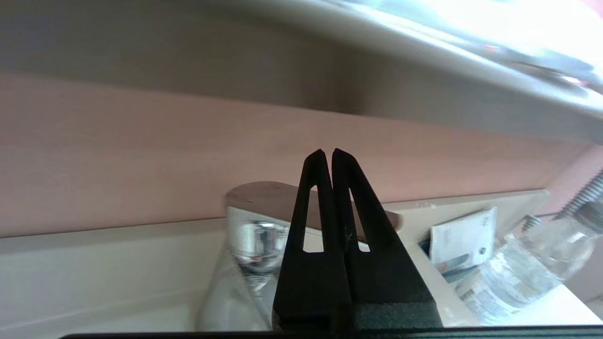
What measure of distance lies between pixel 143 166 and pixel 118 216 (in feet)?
0.160

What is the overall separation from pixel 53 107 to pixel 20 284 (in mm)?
141

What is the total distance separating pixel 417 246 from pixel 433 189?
0.323 ft

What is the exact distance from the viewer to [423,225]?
1.338ft

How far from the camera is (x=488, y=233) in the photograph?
456 mm

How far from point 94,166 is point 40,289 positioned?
0.114m

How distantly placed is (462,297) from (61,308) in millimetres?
427

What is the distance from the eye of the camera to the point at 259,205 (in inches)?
6.63

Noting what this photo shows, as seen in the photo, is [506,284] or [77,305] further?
[506,284]

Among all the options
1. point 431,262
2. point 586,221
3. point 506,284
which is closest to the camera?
point 586,221

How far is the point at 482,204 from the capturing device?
44.0cm

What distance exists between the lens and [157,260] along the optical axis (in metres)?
0.253

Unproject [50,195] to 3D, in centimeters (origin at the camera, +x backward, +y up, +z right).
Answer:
(-19.1, -1.3, -15.9)

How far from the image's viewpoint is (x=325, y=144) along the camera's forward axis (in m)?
0.259

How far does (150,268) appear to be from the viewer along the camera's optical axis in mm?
255

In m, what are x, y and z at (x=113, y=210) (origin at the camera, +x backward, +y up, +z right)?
(-0.216, -0.026, -0.135)

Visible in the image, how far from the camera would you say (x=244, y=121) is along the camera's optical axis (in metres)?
0.213

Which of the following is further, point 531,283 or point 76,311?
point 531,283

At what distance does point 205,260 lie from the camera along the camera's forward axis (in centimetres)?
27.4

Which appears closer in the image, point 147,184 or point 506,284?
point 147,184

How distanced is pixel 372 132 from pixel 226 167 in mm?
130

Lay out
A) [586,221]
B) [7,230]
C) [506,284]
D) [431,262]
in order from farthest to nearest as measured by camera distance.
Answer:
[431,262] → [506,284] → [586,221] → [7,230]

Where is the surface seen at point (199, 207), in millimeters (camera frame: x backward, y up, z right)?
(-247, -27, -83)
